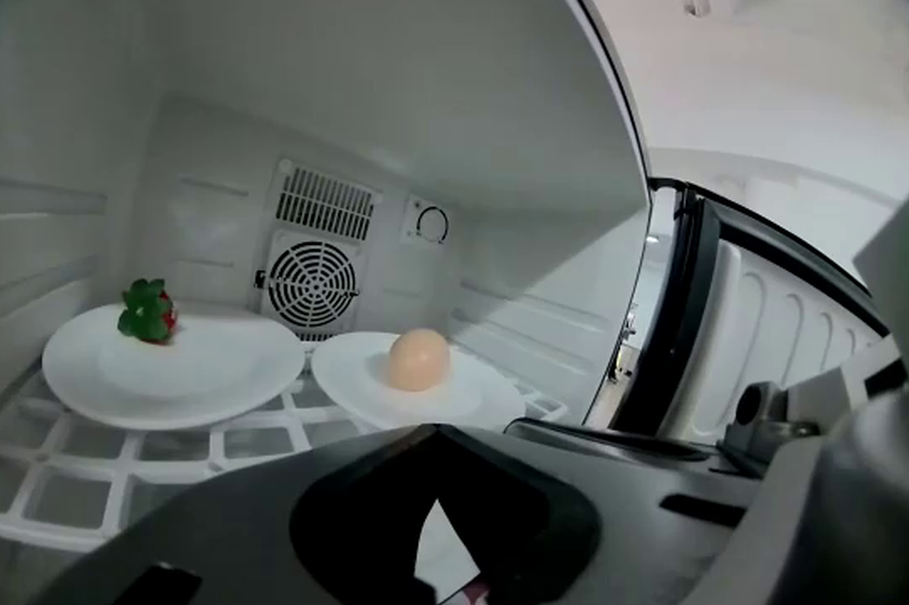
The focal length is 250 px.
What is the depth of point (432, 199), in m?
0.28
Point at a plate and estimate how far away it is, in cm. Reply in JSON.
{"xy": [225, 362], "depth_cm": 11.8}
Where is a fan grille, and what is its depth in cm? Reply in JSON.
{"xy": [311, 281], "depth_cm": 20.8}
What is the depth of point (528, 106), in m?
0.11
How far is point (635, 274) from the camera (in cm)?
17.9
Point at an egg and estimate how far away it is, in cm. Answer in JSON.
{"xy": [420, 357], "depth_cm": 15.7}
